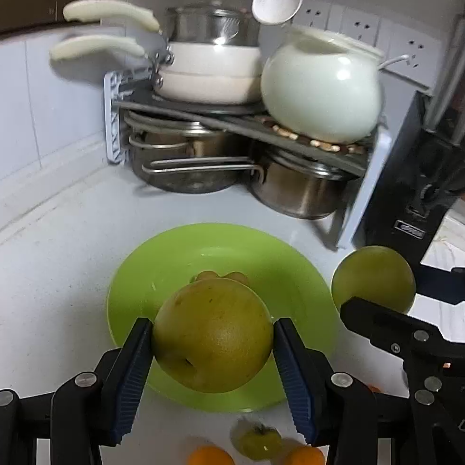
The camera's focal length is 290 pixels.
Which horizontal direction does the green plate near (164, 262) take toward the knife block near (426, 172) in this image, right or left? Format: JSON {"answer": "right"}
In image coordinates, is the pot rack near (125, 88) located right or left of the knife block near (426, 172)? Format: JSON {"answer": "left"}
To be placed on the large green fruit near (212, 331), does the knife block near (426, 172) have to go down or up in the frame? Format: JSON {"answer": "down"}
